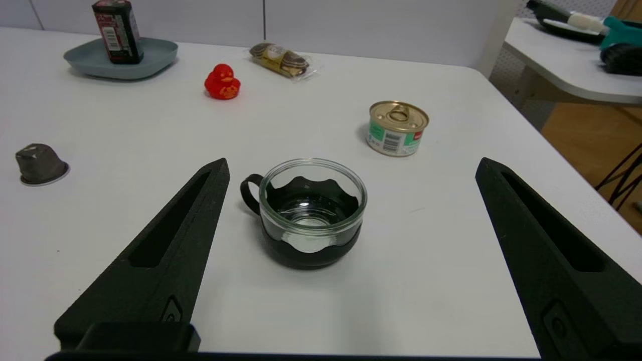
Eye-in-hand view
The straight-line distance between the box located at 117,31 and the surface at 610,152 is 241.8 cm.
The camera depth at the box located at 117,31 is 46.1 cm.
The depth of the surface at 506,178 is 10.3 cm.
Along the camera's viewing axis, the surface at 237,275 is 23.0 cm out.
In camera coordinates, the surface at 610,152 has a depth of 187.3 cm.
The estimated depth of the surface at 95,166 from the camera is 30.8 cm.
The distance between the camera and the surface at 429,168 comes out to 34.9 cm.
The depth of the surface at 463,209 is 30.2 cm.
